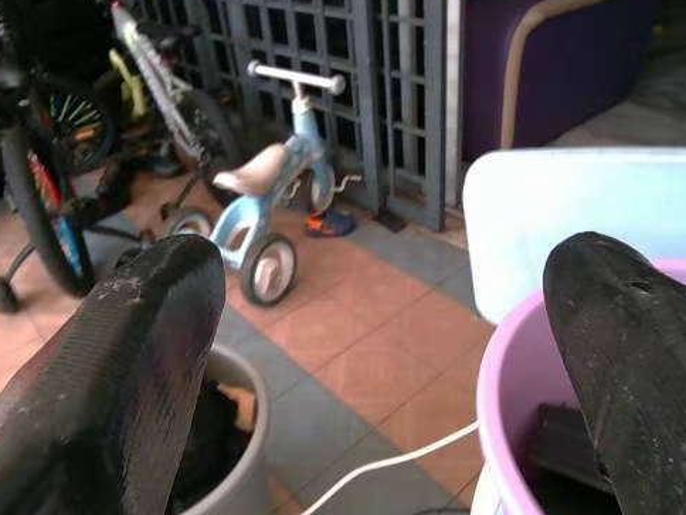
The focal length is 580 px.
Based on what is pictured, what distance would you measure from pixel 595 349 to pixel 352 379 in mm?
1064

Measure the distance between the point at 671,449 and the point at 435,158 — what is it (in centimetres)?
135.2

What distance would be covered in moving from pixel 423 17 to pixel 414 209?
47.2cm

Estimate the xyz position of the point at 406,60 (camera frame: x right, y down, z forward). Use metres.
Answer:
(0.148, -0.463, 1.328)

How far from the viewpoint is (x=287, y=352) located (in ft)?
3.921

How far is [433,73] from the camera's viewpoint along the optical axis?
4.259ft

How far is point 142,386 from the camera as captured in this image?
6.7cm

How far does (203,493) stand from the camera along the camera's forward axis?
27.63 inches

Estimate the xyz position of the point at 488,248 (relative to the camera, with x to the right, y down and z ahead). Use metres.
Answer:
(0.143, -0.009, 0.564)

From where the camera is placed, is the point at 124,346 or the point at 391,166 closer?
the point at 124,346

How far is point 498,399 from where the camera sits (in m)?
0.369

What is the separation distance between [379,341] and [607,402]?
1122 millimetres

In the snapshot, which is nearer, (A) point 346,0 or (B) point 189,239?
(B) point 189,239

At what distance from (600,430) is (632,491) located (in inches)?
0.40

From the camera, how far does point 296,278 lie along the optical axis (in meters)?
1.379

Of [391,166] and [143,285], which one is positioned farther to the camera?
[391,166]

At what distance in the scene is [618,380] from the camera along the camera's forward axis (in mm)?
77

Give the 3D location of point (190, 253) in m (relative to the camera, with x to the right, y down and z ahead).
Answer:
(-0.024, -0.001, 0.091)

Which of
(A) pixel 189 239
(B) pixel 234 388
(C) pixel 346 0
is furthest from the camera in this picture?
(C) pixel 346 0

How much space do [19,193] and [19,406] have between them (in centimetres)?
128.2

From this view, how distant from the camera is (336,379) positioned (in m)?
1.128

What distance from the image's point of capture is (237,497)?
701 millimetres

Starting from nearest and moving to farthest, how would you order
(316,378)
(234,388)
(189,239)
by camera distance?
1. (189,239)
2. (234,388)
3. (316,378)
